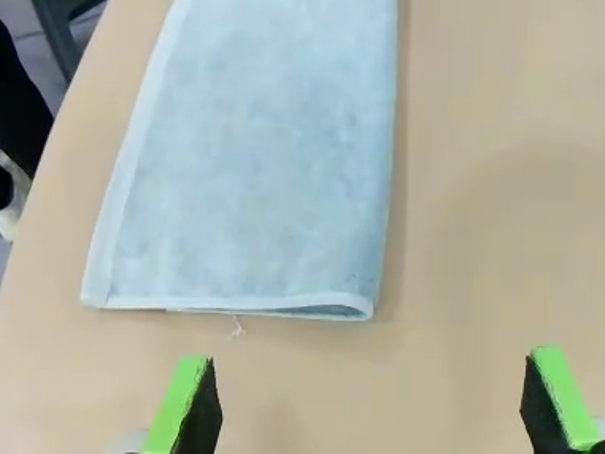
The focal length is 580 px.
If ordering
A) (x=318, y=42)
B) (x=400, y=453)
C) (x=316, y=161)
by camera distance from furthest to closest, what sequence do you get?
(x=318, y=42) > (x=316, y=161) > (x=400, y=453)

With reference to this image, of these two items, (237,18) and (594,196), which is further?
(237,18)

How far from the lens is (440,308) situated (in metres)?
0.35

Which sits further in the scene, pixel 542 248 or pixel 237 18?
pixel 237 18

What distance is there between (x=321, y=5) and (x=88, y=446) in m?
0.38

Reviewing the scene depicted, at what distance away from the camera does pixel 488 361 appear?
0.33 metres

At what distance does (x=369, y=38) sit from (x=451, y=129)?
104 mm

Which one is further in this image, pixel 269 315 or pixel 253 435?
pixel 269 315

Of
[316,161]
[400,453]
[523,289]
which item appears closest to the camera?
[400,453]

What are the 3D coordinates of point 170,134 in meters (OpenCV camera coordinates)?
(-0.100, -0.069, 0.423)

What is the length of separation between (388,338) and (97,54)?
34.4 centimetres

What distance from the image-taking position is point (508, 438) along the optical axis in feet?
1.01

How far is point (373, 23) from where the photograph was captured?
0.45m

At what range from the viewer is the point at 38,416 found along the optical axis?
1.126 feet

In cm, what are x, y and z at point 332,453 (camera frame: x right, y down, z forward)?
(1.5, 13.1, 31.7)

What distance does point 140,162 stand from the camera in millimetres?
415

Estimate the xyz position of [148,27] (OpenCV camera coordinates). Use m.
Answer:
(-0.140, -0.174, 0.479)

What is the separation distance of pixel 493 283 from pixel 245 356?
162 millimetres

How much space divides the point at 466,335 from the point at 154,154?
254 millimetres

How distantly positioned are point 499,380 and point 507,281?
0.211ft

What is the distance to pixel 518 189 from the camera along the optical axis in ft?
1.23

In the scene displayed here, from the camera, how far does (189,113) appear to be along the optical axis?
0.43 metres

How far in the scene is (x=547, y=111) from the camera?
0.40 metres
